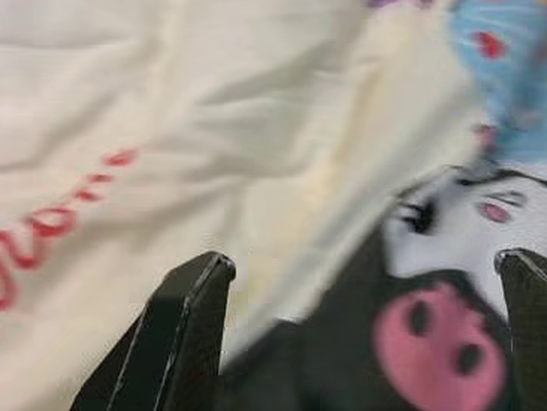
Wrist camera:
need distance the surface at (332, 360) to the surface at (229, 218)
about 0.083 m
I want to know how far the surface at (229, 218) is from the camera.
about 0.237 m
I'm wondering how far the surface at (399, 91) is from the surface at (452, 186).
about 0.054 m
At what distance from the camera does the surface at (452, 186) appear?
about 0.217 m
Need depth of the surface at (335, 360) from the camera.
about 0.171 m
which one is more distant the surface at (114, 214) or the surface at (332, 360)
the surface at (114, 214)
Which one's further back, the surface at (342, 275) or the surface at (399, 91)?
the surface at (399, 91)
